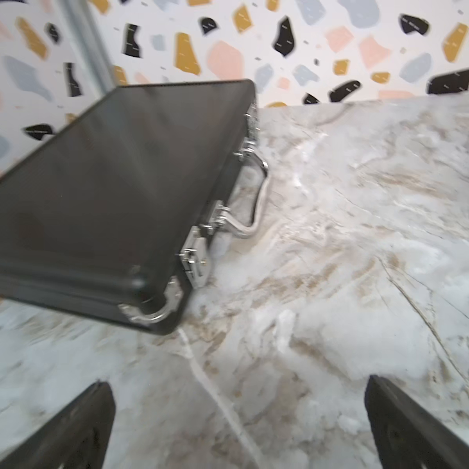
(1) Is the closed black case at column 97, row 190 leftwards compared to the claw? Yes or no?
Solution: Yes
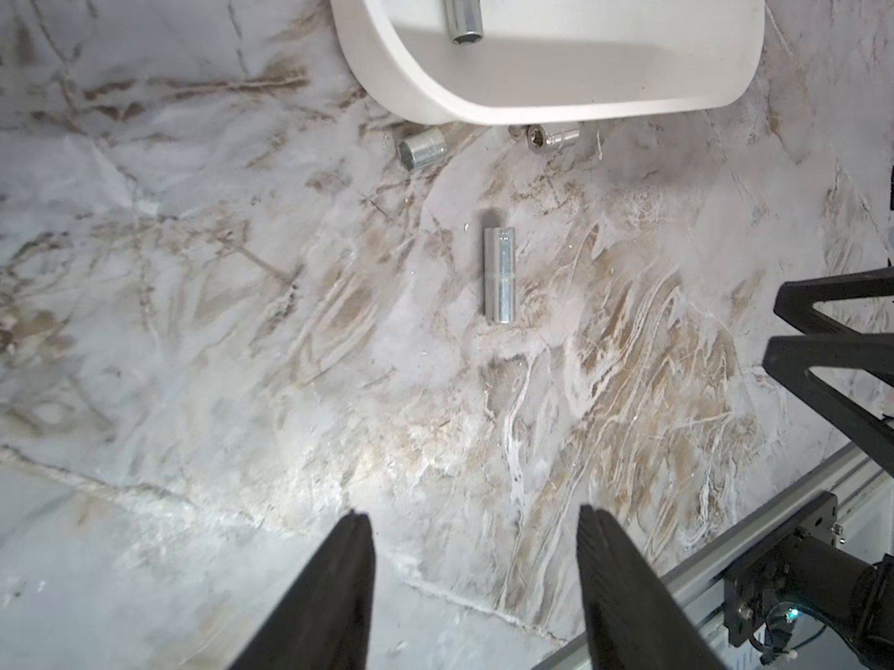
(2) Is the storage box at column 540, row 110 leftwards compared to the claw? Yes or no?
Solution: No
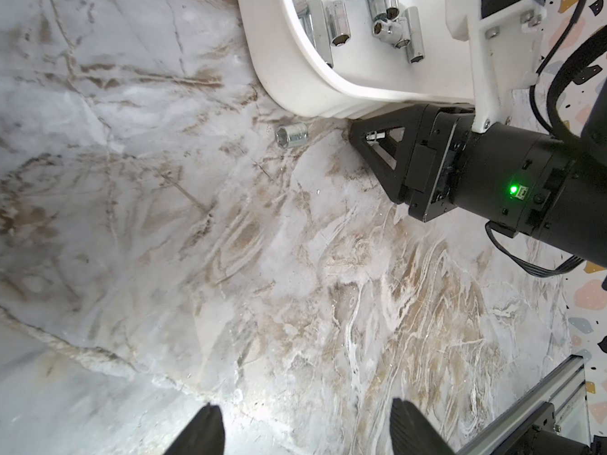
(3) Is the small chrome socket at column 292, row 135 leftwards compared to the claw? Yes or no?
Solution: Yes
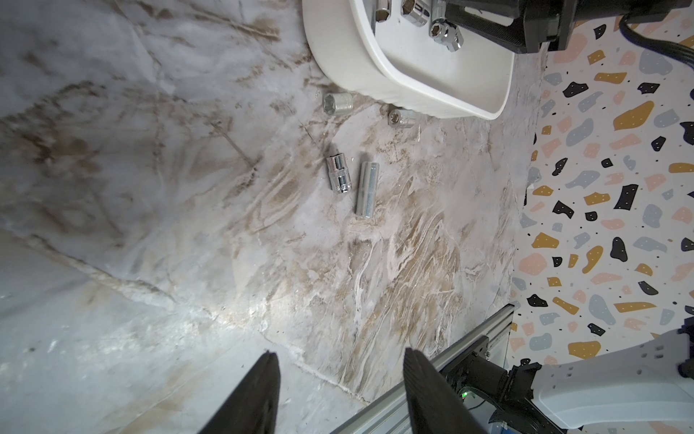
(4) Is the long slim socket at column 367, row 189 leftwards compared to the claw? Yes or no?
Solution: No
